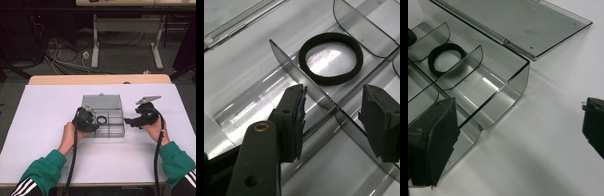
Q: distance between the surface at column 243, row 102 and the surface at column 323, row 179? I need it in centimetres. A rough figure will do. Leave out the unit.
Answer:
7
How long would a straight line from the surface at column 248, row 38 to the surface at column 235, row 145 be? I need it in centimetres. A rough figure will do. Leave out the unit.
Answer:
8
How far does the camera sit from the surface at column 243, row 102? I need it in centimetres. A rough figure will do. Leave out the unit.
Answer:
13
Depth of the surface at column 323, row 179 from the viewer? I need it in centimetres. A rough figure will do. Leave out the unit.
Answer:
11
please estimate depth for the surface at column 287, row 174
I need it in centimetres. A rough figure will do. Leave out the unit.
Answer:
11
Could you work out the distance between the surface at column 279, row 43 and the surface at column 354, row 105? I need it in centimetres. A rough figure will do. Leave out the unit.
Answer:
8
Where along the depth axis is the surface at column 235, row 145, counting from the camera? I need it in centimetres. A rough figure will do. Leave out the unit.
Answer:
12
Distance from camera to the surface at column 354, row 105: does it exceed 5.4 cm?
Answer:
Yes
